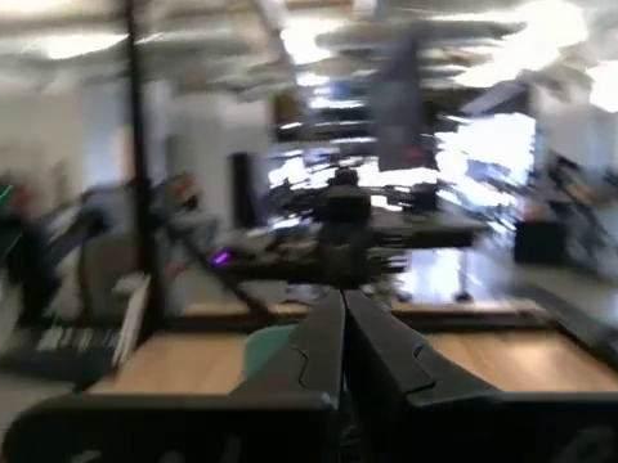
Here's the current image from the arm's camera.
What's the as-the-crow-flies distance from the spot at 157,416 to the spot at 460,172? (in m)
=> 4.930 m
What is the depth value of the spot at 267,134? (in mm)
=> 4482 mm
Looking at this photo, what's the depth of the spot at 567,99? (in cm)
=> 409.1 cm
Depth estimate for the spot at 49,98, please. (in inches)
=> 151.2 in
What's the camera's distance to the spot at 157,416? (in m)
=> 0.035 m
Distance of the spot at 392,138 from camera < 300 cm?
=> Yes
